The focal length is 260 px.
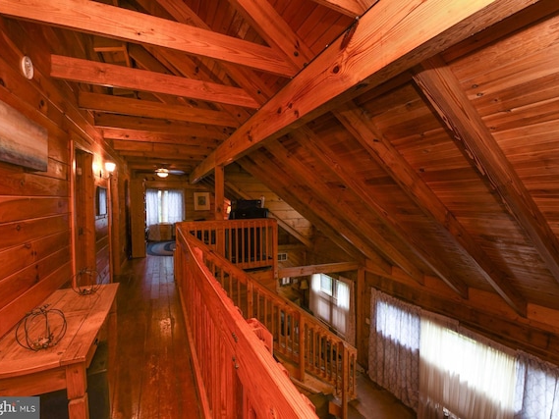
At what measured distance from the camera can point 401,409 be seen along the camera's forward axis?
4563 mm

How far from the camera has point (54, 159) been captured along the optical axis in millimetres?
2242

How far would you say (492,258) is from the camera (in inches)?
109

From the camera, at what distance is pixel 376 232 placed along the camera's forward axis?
12.9 ft

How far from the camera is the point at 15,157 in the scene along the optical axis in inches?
60.7

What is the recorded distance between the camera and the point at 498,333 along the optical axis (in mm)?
3439

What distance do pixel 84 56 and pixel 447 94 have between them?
4005 mm

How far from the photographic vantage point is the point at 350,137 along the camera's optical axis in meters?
2.54

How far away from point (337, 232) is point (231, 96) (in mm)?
3338

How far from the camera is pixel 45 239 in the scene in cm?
206

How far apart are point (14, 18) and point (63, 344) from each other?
189cm

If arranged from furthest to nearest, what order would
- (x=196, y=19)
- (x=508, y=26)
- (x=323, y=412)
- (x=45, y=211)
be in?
(x=323, y=412), (x=196, y=19), (x=45, y=211), (x=508, y=26)

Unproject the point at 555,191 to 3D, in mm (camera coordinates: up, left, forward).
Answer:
(122, -1895, 1716)

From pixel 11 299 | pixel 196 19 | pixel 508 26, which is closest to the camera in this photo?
pixel 508 26

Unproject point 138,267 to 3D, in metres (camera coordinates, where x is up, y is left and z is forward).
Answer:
(-1.28, 3.13, 5.79)

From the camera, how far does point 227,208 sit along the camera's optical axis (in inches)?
368

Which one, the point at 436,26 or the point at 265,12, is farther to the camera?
the point at 265,12

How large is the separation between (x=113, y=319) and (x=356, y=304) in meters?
4.86

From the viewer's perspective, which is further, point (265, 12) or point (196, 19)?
point (196, 19)

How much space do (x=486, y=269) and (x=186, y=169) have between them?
7.93 metres

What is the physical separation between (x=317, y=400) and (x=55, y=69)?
15.6ft

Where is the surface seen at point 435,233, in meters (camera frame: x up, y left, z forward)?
(-0.28, -1.84, 2.97)

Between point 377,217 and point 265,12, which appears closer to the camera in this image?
point 265,12
